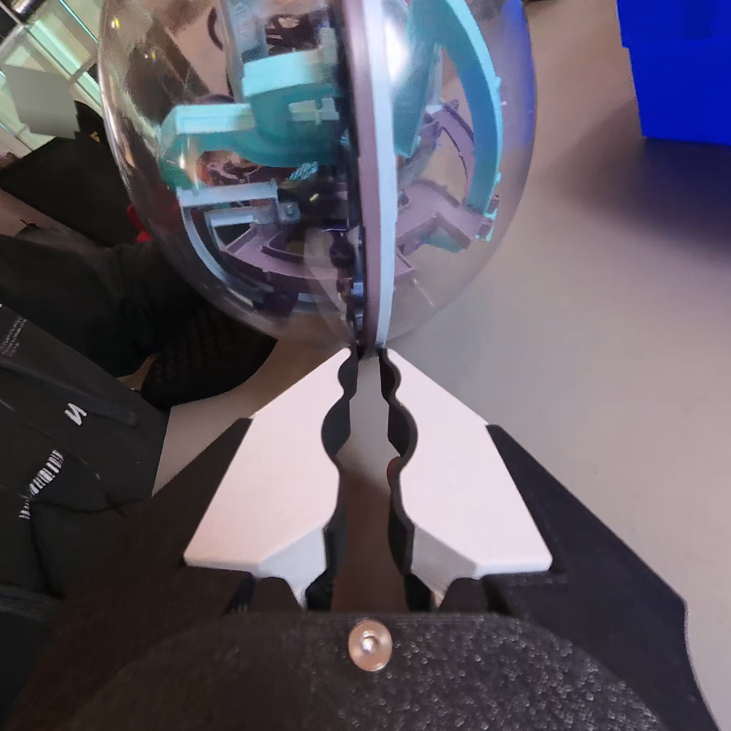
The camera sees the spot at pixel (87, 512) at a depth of 25.4 cm.
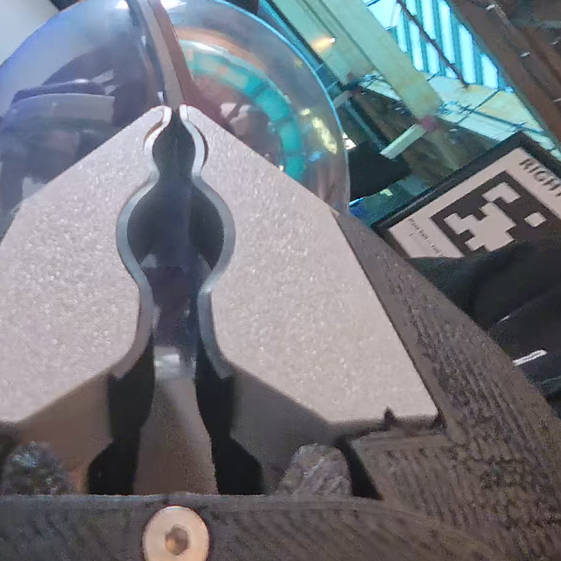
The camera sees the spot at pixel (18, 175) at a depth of 15.2 cm.
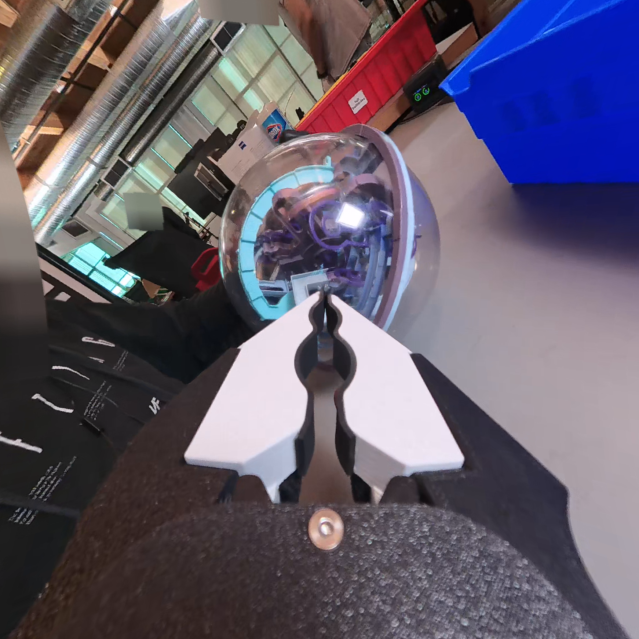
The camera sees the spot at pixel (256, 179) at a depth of 18.0 cm.
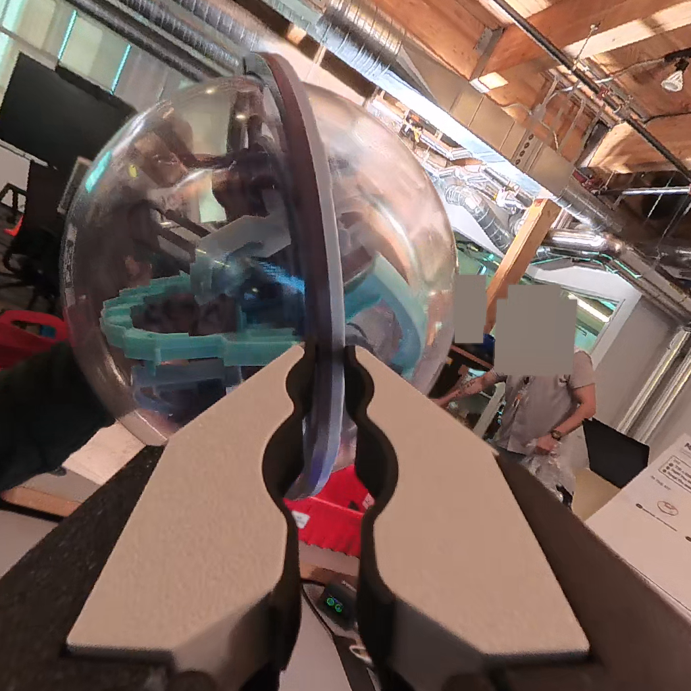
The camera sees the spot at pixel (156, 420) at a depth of 16.3 cm.
